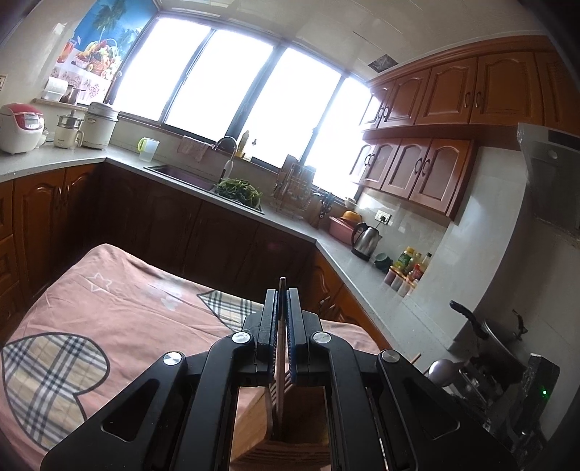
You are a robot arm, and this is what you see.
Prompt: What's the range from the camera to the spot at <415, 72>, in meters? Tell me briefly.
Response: Roughly 1.03 meters.

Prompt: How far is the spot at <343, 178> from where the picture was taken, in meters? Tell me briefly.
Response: Estimated at 1.95 meters.

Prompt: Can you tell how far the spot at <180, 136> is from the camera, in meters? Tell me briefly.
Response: About 1.52 meters from the camera.

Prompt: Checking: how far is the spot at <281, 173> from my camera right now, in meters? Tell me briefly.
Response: 1.60 meters.

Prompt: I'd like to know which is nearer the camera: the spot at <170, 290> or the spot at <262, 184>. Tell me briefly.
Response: Closer: the spot at <170, 290>

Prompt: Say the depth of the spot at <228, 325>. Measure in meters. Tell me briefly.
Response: The camera is 0.44 meters from the spot at <228, 325>.

